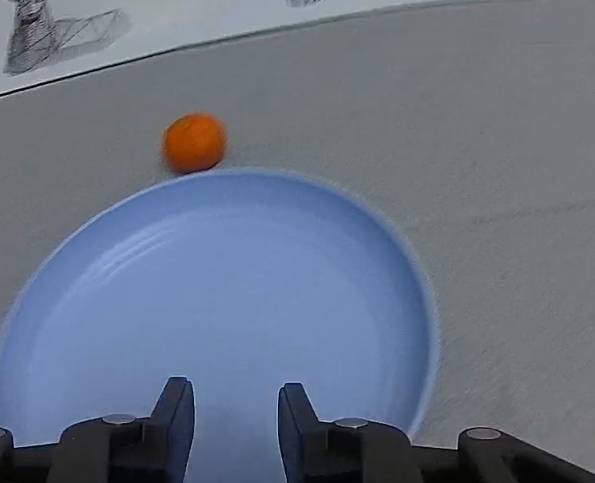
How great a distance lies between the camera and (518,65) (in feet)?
1.205

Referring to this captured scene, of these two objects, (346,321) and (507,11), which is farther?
(507,11)

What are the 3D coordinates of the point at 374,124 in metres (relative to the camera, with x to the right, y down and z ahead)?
(0.047, -0.070, 0.353)

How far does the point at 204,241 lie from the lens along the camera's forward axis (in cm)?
30.8

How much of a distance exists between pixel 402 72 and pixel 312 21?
0.099 meters

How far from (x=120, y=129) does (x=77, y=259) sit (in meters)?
0.131

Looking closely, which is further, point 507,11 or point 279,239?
point 507,11

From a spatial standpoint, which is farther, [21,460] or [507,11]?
[507,11]

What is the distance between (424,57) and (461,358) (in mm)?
223

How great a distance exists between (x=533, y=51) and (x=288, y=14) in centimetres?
18.9

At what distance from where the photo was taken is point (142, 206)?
0.310 metres

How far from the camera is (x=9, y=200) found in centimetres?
36.9

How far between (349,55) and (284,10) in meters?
0.085

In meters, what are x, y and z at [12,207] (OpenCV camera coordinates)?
(-0.188, -0.024, 0.364)

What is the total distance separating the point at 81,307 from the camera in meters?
0.292

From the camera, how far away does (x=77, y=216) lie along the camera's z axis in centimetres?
34.8

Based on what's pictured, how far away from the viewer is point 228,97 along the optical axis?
39.5 centimetres

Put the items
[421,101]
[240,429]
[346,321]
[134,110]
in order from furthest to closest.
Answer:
[134,110] > [421,101] > [346,321] > [240,429]

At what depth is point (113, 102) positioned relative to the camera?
0.418 m

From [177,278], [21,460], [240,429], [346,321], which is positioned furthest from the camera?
[177,278]

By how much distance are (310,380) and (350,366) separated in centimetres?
1.8

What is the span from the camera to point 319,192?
29.3 cm

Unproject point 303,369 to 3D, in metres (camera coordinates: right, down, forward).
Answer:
(0.003, 0.055, 0.255)
